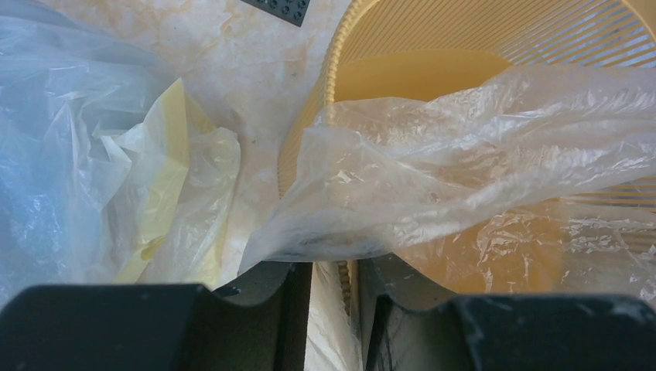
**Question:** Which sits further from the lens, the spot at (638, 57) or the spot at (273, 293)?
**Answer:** The spot at (638, 57)

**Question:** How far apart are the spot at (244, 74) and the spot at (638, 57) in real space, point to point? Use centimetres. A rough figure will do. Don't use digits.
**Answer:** Thirty-seven centimetres

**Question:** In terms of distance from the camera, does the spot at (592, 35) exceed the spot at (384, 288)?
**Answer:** Yes

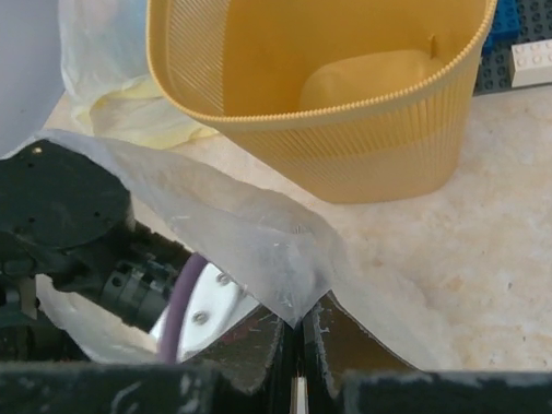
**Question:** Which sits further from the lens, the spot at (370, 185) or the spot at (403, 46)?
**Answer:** The spot at (403, 46)

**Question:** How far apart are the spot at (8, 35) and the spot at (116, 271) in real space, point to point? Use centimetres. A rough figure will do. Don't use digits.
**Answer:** Sixty-five centimetres

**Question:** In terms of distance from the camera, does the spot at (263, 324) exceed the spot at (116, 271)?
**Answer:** No

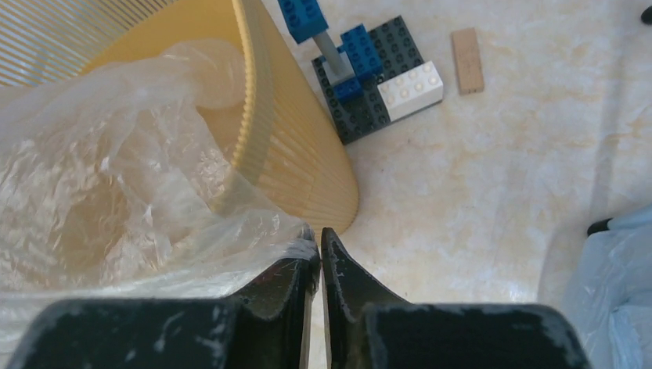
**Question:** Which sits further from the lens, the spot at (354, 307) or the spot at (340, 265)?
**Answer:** The spot at (340, 265)

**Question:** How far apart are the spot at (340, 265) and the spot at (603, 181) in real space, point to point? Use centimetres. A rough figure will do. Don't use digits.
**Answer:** Thirty-seven centimetres

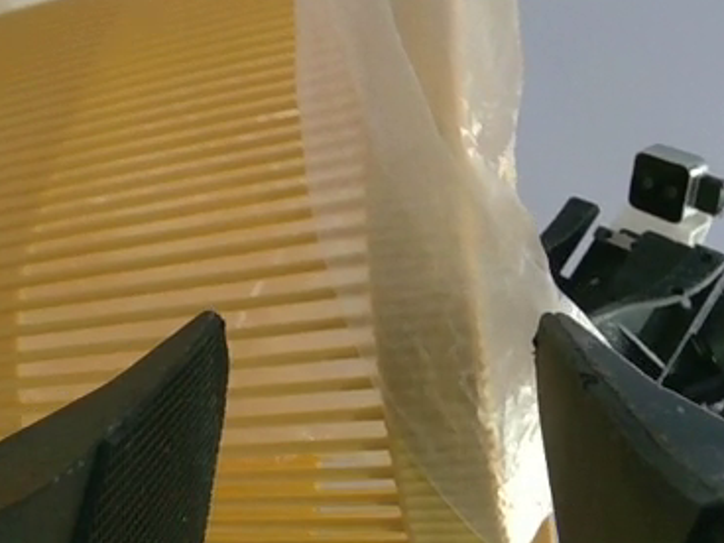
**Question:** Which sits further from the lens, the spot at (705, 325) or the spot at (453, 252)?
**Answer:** The spot at (705, 325)

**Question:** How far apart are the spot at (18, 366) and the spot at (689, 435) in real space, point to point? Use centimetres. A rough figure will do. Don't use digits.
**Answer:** Sixteen centimetres

